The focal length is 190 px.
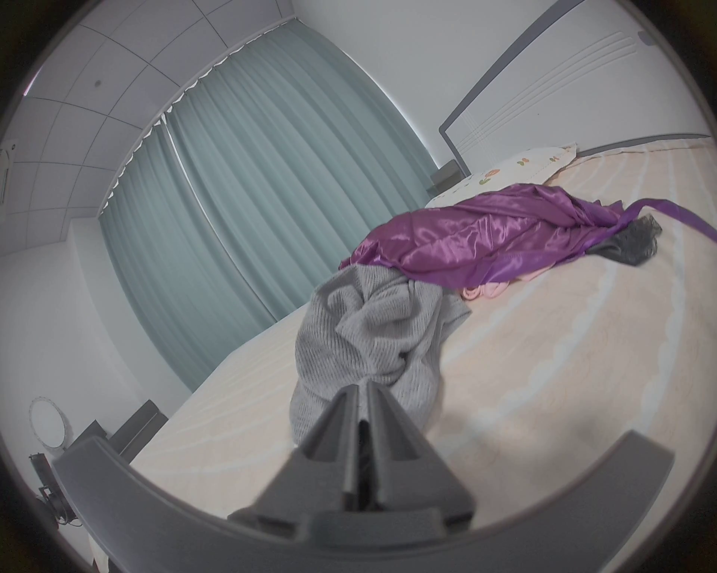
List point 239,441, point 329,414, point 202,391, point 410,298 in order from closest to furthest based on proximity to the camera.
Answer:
point 329,414 < point 410,298 < point 239,441 < point 202,391

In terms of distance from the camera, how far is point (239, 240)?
132.4cm

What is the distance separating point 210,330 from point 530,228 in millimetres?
2075

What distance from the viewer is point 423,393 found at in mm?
123

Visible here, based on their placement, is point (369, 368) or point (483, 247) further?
point (483, 247)

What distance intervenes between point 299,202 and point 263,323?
3.240ft

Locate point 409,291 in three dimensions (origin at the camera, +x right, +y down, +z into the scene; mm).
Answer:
(53, 4, 194)

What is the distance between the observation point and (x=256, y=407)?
28.9cm

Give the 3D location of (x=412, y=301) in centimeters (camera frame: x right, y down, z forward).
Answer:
(5.4, 1.5, 18.7)

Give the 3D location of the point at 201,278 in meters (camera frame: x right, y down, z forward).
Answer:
(-1.339, -0.069, 1.375)

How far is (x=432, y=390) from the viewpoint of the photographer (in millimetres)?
127

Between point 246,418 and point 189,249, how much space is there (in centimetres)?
172.0

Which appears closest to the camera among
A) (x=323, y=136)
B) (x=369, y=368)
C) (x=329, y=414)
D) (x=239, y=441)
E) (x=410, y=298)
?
(x=329, y=414)

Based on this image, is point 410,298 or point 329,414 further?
point 410,298

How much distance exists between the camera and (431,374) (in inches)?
5.54

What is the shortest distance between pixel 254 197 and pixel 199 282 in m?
0.870

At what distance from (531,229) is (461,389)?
0.201 meters

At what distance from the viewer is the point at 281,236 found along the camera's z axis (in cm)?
133.4

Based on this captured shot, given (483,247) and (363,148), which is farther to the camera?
(363,148)

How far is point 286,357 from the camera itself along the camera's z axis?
0.439 meters

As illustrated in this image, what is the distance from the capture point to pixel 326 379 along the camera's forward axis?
144 mm

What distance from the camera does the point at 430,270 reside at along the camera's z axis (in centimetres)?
21.2

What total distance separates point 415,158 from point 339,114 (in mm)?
665
